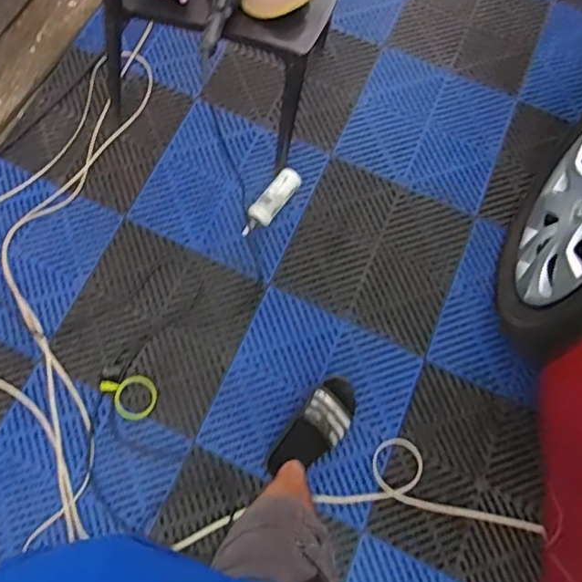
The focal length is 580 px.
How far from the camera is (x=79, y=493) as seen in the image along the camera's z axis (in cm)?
122.9

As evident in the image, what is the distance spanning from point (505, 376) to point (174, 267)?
79.1cm

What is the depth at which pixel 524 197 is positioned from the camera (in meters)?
1.50

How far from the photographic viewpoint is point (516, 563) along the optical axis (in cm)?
129.2

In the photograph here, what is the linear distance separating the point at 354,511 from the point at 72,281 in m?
0.81

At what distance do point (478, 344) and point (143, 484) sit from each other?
0.81 m

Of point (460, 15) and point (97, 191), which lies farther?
point (460, 15)

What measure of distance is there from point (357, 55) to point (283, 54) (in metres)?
0.61

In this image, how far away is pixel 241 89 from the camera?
1.54 meters

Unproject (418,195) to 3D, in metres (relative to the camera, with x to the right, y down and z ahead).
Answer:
(0.318, -0.247, 1.517)

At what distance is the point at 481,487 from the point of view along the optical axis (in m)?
1.33

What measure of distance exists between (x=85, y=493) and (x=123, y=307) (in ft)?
1.32

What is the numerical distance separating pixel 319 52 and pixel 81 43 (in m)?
0.68

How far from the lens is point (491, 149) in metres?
1.58

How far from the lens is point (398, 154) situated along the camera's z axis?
1.55 meters

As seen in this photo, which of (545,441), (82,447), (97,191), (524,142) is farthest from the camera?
(524,142)

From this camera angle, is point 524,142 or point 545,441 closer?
point 545,441

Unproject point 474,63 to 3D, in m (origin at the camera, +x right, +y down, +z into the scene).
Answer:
(0.508, -0.641, 1.649)

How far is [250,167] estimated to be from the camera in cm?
147.1

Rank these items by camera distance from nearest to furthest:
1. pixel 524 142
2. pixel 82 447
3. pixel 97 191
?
pixel 82 447, pixel 97 191, pixel 524 142

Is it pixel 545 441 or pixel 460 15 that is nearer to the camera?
pixel 545 441

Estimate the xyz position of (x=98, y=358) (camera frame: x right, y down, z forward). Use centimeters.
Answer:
(-44.0, 15.4, 129.6)

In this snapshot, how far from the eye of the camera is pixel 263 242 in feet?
4.65
